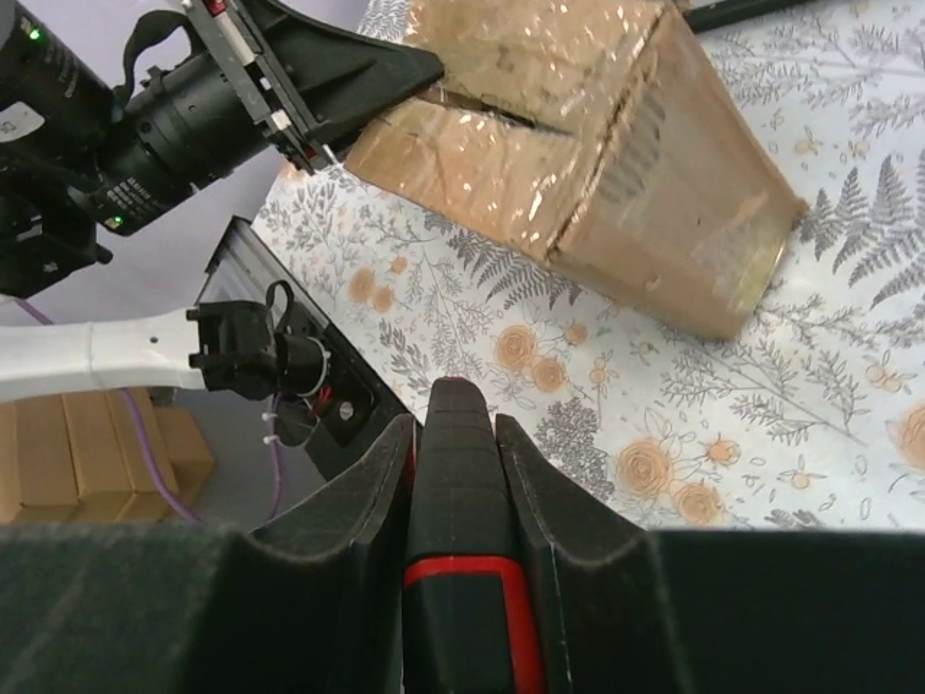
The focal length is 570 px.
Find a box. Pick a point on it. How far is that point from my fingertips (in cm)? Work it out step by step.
Where the fingertips would meet: at (457, 426), depth ≈ 14.9 cm
Box: at (580, 136), depth ≈ 22.1 cm
Ahead = object depth − fingertip depth = 22.1 − 14.9 = 7.2 cm
Right of the fingertips ≈ 4.7 cm
Down from the fingertips ≈ -10.4 cm
Total distance = √(ahead² + right² + down²) = √(7.2² + 4.7² + (-10.4)²) = 13.5 cm
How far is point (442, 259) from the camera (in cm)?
55.3
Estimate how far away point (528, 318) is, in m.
0.484
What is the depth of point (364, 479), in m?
0.098
